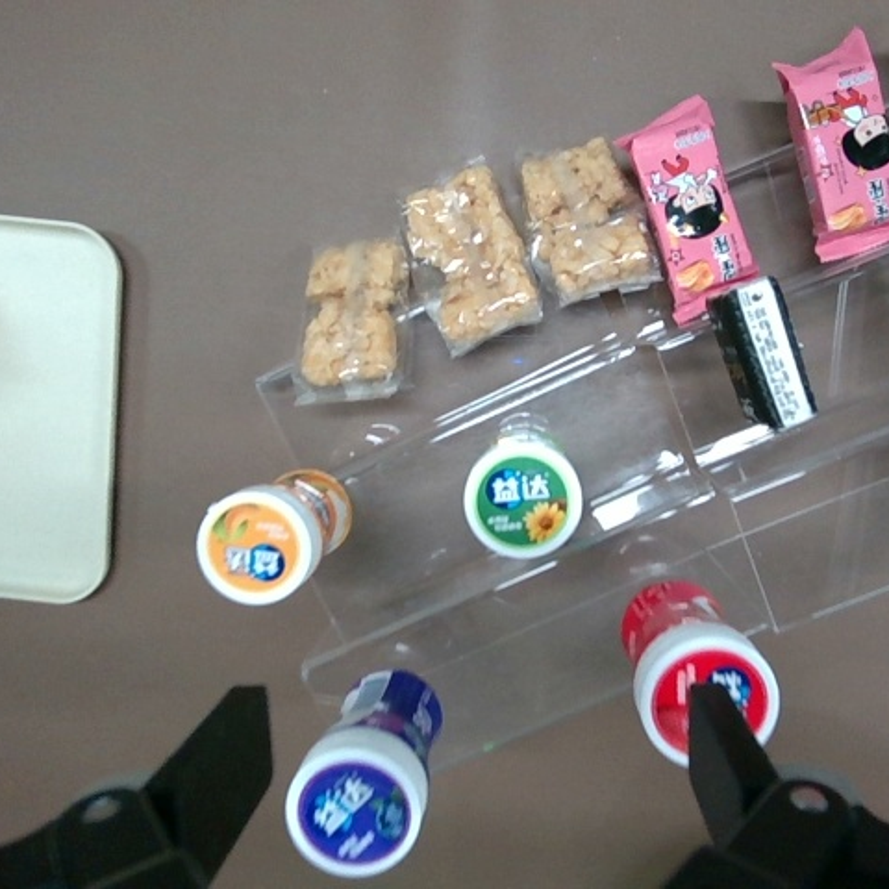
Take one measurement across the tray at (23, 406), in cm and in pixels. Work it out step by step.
Real size ≈ 27.0 cm
Edge pixels: (25, 219), (25, 599)
Size in pixels = 599 - 219 = 380 px
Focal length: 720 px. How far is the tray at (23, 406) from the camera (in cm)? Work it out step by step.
Depth = focal length × real size / size in pixels = 720 × 27.0 / 380 = 51.2 cm
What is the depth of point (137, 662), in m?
0.520
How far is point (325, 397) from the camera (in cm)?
44.5
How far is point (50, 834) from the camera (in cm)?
9.2
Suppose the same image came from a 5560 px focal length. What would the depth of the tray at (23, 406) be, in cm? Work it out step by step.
Depth = focal length × real size / size in pixels = 5560 × 27.0 / 380 = 395.1 cm
